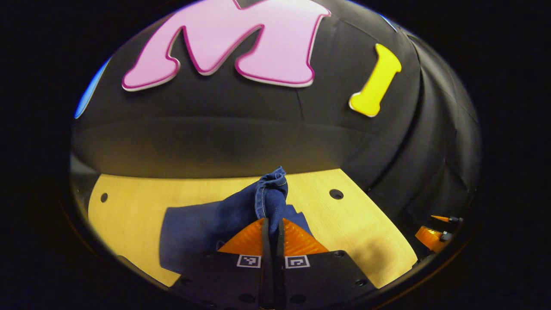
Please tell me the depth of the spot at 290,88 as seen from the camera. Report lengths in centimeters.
Around 20.7 centimeters.

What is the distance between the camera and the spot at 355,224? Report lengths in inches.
It's roughly 11.5 inches from the lens.

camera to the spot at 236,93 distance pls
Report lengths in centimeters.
It's 20.2 centimeters away.

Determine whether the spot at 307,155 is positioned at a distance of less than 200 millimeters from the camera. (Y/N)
N

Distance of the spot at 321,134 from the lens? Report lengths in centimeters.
31.7 centimeters from the camera.

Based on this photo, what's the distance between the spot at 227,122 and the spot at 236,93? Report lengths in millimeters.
About 71 millimeters, straight-line.

